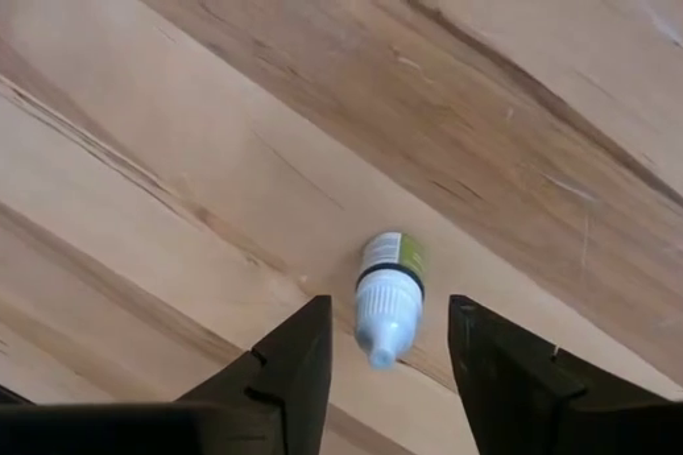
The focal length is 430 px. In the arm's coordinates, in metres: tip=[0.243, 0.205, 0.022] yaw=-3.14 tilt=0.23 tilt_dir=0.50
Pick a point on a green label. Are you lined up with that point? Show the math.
Green label: pixel (413, 255)
Going straight down, the gripper lands at: (391, 311)
Offset right in the image ≈ 0.003 m
Offset up in the image ≈ 0.003 m
Image right, in the arm's axes = (cos(yaw), sin(yaw)) = (cos(-3.14), sin(-3.14)) = (-1.000, -0.002)
Image up, in the arm's axes = (-sin(yaw), cos(yaw)) = (0.002, -1.000)
Move = offset right × image right + offset up × image up = 0.003 × (-1.000, -0.002) + 0.003 × (0.002, -1.000) = (-0.003, -0.003) m
Target = tip + move = (0.243, 0.205) + (-0.003, -0.003) = (0.240, 0.202) m
Distance to move = √((-0.003)² + (-0.003)²) = 0.004 m
Lined up (within 0.02 m)? 0.004 < 0.02, so yes
